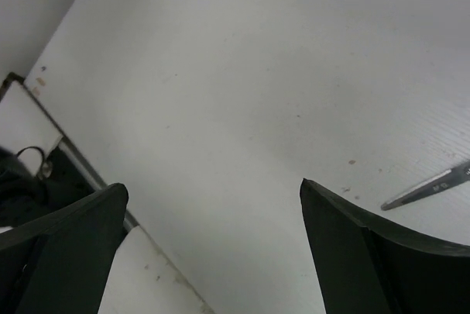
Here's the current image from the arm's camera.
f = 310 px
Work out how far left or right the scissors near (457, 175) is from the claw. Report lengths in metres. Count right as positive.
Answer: 0.198
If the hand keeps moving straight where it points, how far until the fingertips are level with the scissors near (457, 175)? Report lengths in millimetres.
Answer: 61
